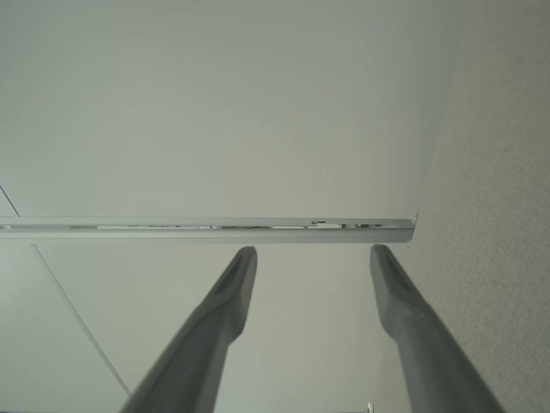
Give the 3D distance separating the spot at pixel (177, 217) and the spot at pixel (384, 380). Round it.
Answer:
It's about 59 centimetres.
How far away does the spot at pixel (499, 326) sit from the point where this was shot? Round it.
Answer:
It's 18 centimetres away.
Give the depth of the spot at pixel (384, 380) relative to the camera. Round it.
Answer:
Roughly 48 centimetres from the viewpoint.
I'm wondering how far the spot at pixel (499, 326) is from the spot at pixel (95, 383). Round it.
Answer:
Roughly 147 centimetres in a straight line.
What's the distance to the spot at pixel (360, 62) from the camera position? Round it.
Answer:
Roughly 54 centimetres.
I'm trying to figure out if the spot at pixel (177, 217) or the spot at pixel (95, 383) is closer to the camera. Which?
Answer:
Should be the spot at pixel (177, 217).
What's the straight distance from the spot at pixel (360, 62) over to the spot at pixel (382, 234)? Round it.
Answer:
Roughly 40 centimetres.
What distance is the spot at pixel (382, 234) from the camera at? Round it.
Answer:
Roughly 70 centimetres from the viewpoint.
